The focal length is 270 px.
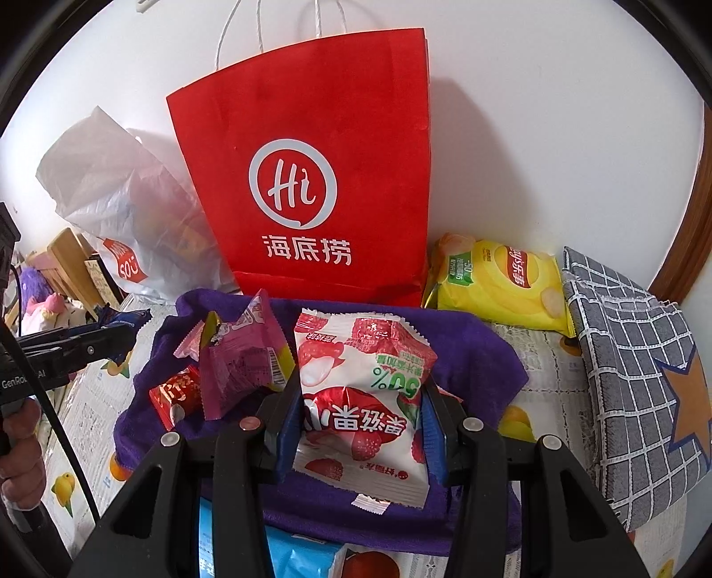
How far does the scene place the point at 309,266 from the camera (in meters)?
0.269

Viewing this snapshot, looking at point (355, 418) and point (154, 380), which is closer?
point (355, 418)

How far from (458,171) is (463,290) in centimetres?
13.8

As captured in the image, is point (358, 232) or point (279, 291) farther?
point (279, 291)

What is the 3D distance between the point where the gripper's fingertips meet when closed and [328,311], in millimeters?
152

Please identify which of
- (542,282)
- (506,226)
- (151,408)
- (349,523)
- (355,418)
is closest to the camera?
(355,418)

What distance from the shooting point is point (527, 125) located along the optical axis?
8.29 inches

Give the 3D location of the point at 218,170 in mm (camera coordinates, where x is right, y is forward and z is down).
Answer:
(-132, 206, -122)

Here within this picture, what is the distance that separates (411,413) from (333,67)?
0.201 m

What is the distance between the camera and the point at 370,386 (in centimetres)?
9.3

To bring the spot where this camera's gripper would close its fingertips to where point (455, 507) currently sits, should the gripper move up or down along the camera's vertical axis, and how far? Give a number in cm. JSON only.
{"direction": "down", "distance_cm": 10.8}

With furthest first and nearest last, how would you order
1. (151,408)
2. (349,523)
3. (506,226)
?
(506,226)
(151,408)
(349,523)

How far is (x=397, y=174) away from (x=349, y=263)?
0.323ft

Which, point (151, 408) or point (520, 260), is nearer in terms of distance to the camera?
point (151, 408)

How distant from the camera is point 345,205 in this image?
0.210 metres

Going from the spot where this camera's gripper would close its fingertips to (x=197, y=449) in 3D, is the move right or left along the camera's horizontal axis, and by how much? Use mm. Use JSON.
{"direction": "left", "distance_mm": 53}

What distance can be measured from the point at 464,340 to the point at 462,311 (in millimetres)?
29

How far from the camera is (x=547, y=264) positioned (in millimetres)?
283

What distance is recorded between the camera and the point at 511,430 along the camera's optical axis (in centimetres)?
19.6

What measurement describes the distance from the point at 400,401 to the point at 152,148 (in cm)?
49.0

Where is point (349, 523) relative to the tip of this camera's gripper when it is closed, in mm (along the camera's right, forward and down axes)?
(-10, 26, 128)

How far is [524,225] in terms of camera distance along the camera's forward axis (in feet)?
0.984

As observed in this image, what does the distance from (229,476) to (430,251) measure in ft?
1.085

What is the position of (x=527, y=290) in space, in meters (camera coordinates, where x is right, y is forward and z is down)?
(0.183, 0.263, -0.013)

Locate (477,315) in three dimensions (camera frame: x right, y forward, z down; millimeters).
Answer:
(121, 268, 13)

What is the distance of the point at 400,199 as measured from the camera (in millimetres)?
194

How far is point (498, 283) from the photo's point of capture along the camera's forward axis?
0.268m
